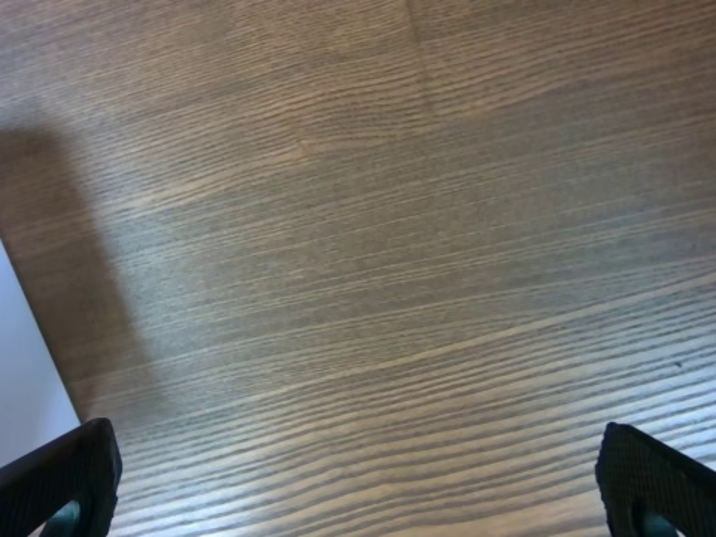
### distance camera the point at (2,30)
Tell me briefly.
10.7 in or so.

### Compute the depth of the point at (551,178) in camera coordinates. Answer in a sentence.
It's roughly 10.4 in from the lens.

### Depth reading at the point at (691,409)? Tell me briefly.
Maybe 10.7 in.

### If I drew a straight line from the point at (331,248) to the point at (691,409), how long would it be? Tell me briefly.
About 8.8 in apart.

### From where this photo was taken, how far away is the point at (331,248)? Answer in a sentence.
I'd estimate 10.8 in.

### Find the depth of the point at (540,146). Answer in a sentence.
The point at (540,146) sits about 10.4 in away.

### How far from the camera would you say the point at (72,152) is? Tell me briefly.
10.9 in.

